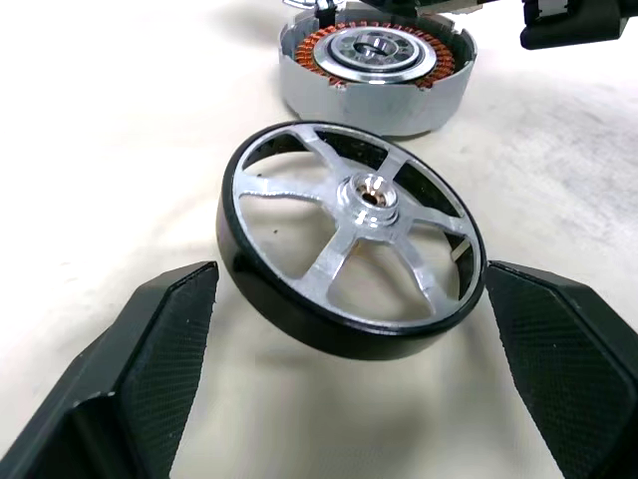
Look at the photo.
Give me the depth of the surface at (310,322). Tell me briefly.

Somewhere near 91 mm.

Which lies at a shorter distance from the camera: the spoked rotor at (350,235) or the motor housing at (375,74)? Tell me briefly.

The spoked rotor, I think.

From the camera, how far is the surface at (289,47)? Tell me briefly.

Maybe 187 mm.

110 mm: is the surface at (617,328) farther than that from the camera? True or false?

false

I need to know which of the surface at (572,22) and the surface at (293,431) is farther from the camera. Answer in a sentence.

It's the surface at (572,22).

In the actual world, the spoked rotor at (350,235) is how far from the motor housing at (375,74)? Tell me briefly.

Roughly 98 mm in a straight line.

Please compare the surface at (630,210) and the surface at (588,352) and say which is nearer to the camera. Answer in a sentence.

The surface at (588,352) is in front.

